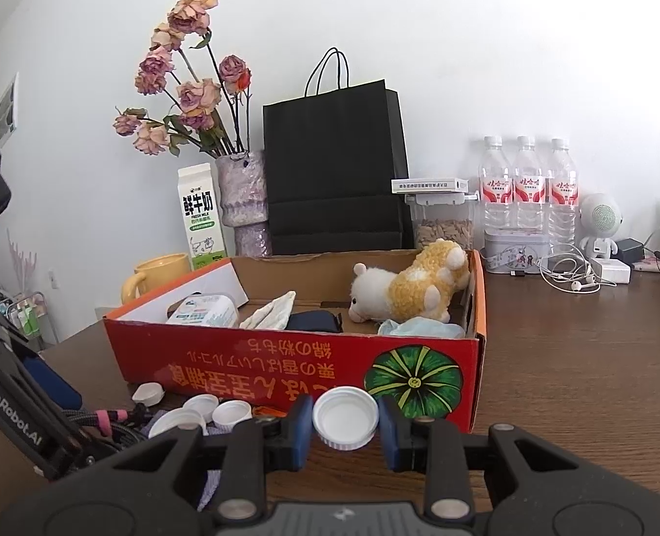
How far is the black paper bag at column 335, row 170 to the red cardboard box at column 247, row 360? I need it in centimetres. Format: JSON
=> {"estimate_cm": 45.5}
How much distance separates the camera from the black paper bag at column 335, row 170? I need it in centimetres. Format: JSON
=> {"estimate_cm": 62.2}
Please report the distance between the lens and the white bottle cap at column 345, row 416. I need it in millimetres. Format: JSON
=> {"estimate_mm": 134}
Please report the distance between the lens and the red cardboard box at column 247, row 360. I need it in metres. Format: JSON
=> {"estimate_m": 0.237}
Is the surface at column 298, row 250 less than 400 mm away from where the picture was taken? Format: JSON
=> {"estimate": false}
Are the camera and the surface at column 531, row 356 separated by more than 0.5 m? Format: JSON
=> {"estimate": false}
